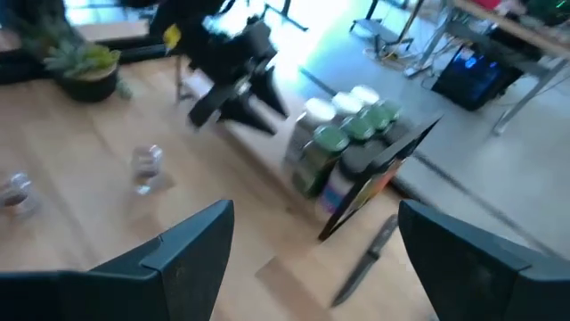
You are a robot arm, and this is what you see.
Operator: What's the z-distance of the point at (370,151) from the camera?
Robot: 0.377 meters
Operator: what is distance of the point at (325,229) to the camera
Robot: 0.419 meters
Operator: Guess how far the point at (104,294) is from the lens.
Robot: 0.043 meters
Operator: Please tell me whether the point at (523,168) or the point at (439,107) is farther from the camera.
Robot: the point at (439,107)
